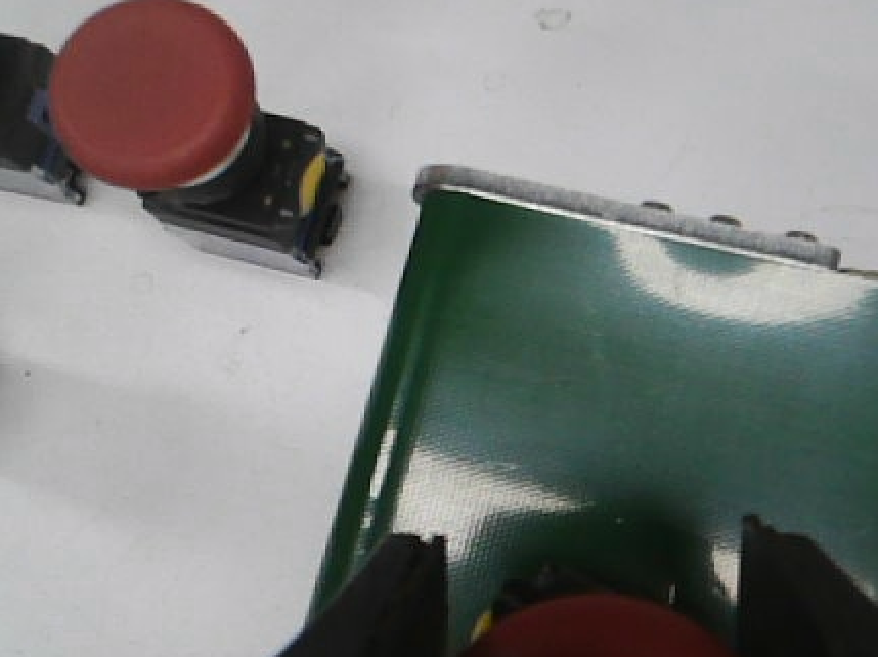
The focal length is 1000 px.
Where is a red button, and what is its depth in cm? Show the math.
Location: (152, 80)
Edges: (62, 138), (244, 47)
Size in pixels = sqrt((244 - 62)^2 + (138 - 47)^2) = 203 px
Real size: about 3.7 cm
Distance from the camera = focal length * real size / size in pixels = 1000 * 3.7 / 203 = 18.2 cm
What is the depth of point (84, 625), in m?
0.243
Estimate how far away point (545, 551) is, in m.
0.178
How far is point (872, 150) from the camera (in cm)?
26.2
